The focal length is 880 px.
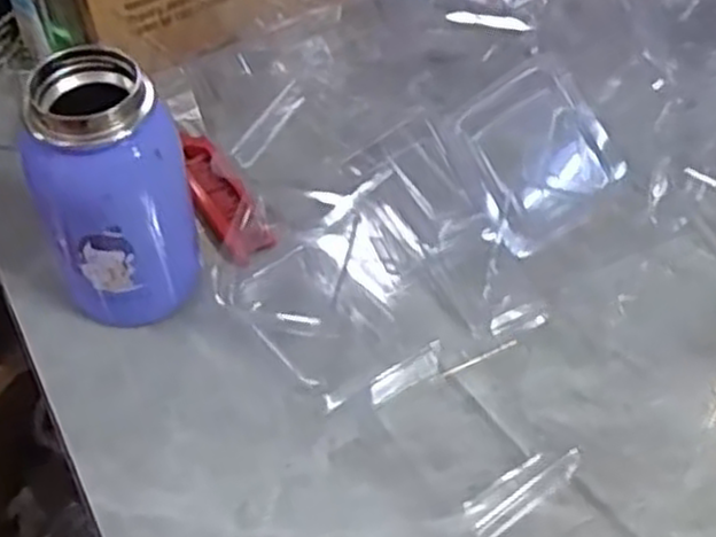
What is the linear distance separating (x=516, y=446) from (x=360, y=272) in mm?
125

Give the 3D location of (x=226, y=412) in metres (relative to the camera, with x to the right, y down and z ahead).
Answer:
(-0.067, 0.074, 0.449)

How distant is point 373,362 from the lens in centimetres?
46.8

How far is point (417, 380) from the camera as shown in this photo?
1.521 feet

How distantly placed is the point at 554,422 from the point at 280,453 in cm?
13.9

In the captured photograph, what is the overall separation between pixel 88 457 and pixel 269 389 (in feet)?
0.316

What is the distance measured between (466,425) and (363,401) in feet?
0.176

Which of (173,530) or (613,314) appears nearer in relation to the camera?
(173,530)

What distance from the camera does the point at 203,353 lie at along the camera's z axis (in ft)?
1.531

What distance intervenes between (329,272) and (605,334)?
5.97 inches

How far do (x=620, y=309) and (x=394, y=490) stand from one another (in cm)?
16.7

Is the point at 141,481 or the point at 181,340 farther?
the point at 181,340

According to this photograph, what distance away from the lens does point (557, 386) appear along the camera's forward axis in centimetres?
46.4

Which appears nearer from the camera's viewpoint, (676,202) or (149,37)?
(676,202)

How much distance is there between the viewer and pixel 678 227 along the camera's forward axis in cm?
52.3

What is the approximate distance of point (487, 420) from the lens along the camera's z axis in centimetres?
45.3

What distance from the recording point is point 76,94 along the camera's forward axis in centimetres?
42.3

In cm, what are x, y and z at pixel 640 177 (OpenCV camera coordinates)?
(16.5, -5.3, 52.7)

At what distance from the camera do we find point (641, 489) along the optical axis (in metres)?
0.432

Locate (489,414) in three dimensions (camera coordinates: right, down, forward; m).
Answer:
(0.067, 0.075, 0.456)

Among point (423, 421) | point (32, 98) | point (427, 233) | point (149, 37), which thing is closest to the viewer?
point (32, 98)

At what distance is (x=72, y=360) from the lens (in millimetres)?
467

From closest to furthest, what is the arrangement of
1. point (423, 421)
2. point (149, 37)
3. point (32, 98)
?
point (32, 98) → point (423, 421) → point (149, 37)
